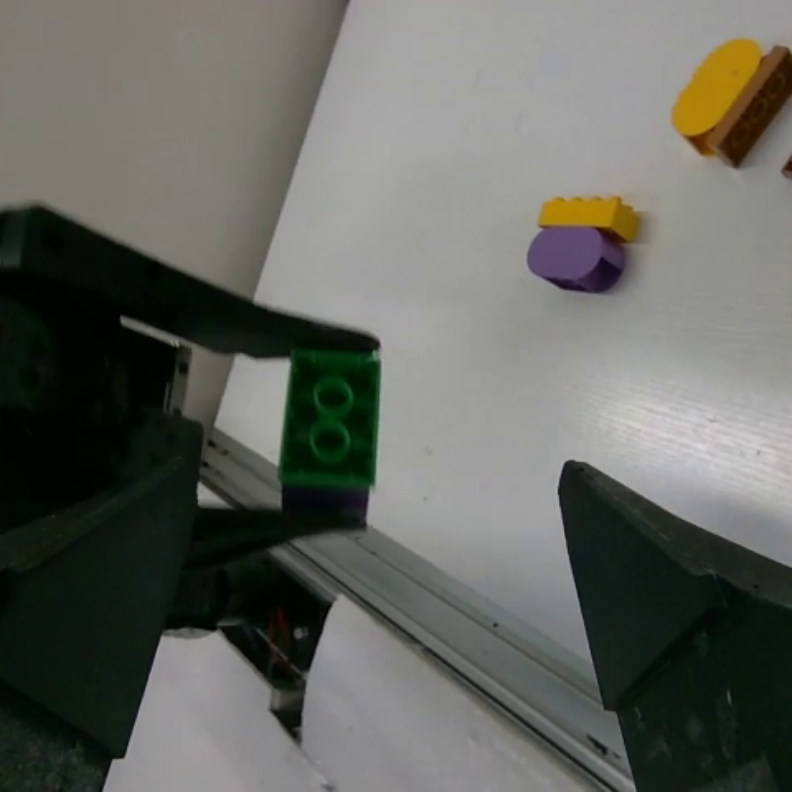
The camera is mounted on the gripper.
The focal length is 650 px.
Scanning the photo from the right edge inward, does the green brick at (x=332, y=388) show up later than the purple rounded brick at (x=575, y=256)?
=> Yes
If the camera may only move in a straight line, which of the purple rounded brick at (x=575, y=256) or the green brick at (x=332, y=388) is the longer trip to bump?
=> The purple rounded brick
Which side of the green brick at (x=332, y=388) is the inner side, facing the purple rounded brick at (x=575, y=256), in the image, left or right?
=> Right
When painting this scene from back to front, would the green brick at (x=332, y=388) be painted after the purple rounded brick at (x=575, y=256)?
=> Yes
